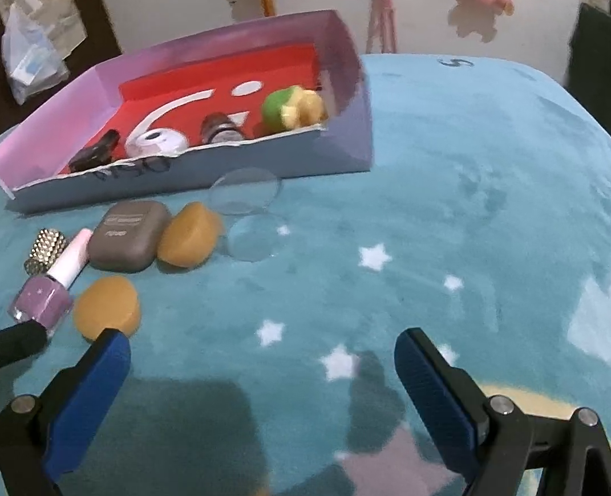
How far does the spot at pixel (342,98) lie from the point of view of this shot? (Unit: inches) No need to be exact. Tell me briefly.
From where the picture was taken, the spot at pixel (342,98) is about 11 in away.

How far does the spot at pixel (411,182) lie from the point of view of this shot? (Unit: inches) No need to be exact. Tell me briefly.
From where the picture was taken, the spot at pixel (411,182) is about 8 in away.

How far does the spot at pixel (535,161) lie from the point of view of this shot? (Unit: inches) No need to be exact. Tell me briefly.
From where the picture was taken, the spot at pixel (535,161) is about 8 in away.

